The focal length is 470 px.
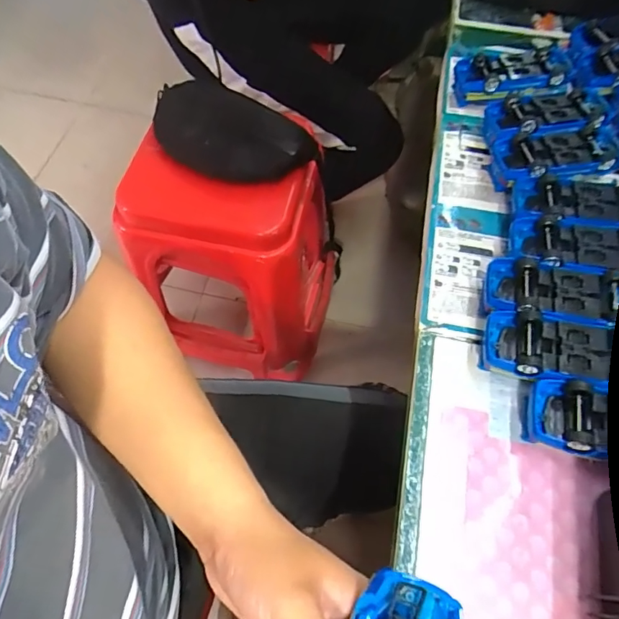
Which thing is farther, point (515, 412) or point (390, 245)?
point (390, 245)

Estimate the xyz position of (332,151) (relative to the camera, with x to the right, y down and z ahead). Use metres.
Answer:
(0.053, -0.359, 1.077)

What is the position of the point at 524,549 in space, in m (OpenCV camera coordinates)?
(0.160, 0.179, 0.353)

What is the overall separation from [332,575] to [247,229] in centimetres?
56.2

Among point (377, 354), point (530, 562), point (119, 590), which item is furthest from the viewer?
point (377, 354)

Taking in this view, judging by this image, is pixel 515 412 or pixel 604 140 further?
pixel 604 140

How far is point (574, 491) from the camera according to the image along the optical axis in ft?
1.231

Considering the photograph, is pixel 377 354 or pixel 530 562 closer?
pixel 530 562

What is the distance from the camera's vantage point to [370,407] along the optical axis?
0.582 m

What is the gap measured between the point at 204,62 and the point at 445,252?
29.89 inches

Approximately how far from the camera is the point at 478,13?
750 mm

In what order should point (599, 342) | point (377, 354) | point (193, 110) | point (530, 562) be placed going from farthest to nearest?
point (377, 354) > point (193, 110) > point (599, 342) > point (530, 562)

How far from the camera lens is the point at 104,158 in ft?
5.356

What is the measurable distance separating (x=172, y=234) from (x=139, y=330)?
44.6 cm

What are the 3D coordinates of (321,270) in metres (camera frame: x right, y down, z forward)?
(0.030, -0.096, 1.182)

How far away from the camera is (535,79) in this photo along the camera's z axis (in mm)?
599

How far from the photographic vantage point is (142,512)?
1.192ft

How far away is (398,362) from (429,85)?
0.727 m

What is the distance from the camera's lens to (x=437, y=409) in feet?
1.305

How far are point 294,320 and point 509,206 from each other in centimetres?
45.2

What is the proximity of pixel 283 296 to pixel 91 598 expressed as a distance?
580 mm

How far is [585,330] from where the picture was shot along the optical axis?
404 mm

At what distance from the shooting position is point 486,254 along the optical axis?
484mm
